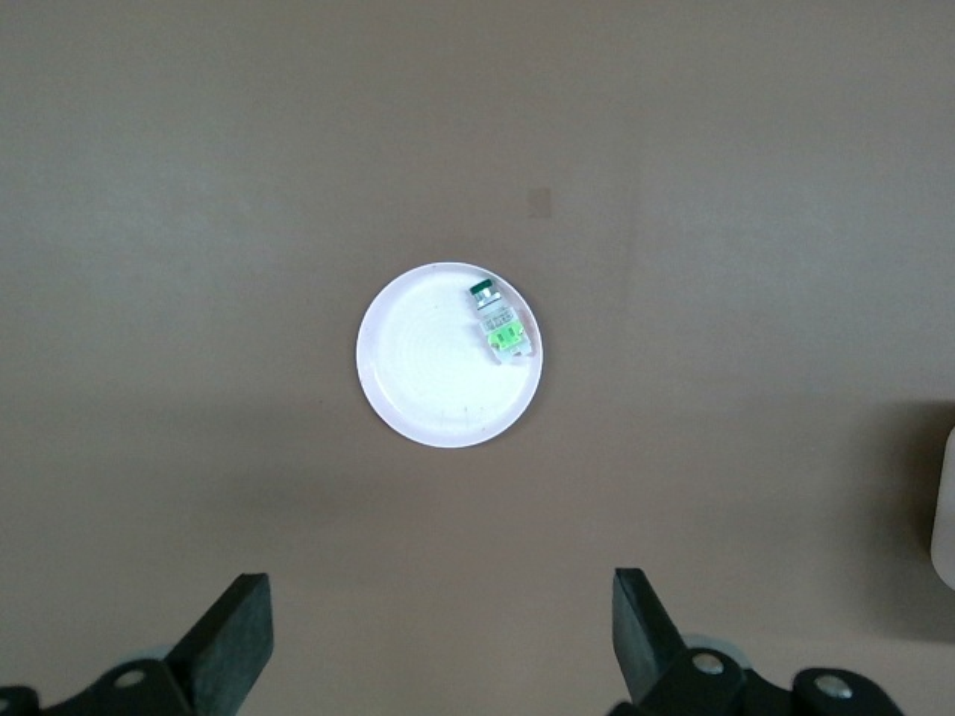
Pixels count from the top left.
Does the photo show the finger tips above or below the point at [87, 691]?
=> Above.
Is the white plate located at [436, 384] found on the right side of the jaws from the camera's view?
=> No.
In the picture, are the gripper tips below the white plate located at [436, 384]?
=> Yes.
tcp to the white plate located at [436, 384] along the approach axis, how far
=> ~42.6 cm.
